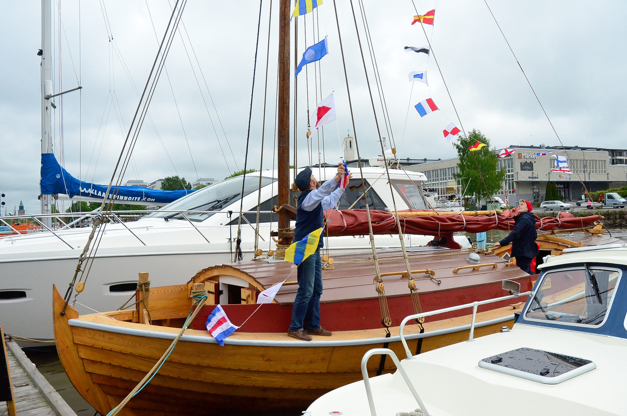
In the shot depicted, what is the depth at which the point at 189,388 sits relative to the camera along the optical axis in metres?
4.24

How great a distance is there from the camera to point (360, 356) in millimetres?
4352

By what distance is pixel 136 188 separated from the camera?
35.2 ft

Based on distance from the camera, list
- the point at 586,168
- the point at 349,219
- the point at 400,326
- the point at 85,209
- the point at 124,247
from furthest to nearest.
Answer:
the point at 586,168
the point at 85,209
the point at 124,247
the point at 349,219
the point at 400,326

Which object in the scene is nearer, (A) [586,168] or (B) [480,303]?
(B) [480,303]

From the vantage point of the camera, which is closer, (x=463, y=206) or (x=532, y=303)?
(x=532, y=303)

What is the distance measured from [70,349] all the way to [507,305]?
5.17 m

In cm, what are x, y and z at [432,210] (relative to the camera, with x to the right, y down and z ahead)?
(225, 5, 830)

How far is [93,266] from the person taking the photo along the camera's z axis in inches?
294

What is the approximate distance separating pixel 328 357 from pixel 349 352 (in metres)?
0.22

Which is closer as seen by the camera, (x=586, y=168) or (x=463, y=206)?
(x=463, y=206)

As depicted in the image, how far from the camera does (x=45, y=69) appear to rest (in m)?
11.6

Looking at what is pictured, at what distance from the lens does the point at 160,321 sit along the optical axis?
18.4ft

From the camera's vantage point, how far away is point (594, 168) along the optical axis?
69.6 meters

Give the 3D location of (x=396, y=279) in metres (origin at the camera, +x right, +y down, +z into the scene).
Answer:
(1.00, 0.87, 5.33)

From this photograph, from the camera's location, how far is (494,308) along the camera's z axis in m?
5.74

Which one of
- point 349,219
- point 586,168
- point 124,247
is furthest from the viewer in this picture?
point 586,168

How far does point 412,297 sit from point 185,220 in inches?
236

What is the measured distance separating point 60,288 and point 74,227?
333 centimetres

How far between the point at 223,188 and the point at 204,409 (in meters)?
6.19

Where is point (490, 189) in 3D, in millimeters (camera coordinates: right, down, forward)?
(19475, -2007, 48188)

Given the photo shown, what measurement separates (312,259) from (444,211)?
496cm

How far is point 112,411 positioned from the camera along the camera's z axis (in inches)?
140
